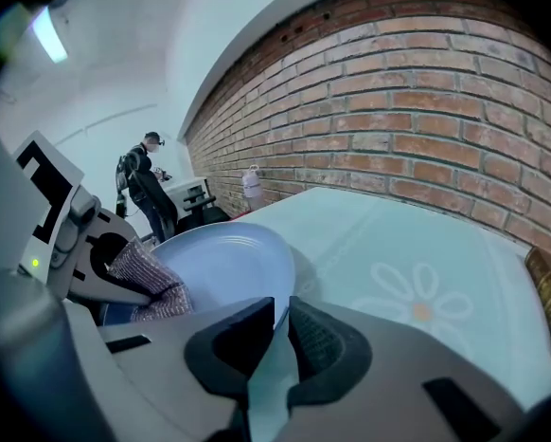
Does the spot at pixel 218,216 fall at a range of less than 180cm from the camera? yep
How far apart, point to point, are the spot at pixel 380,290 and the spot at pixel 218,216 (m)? 1.331m
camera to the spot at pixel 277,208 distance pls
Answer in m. 0.388m
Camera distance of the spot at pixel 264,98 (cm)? 55.5cm
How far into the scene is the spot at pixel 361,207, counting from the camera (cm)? 32.6cm
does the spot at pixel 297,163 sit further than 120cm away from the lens nope
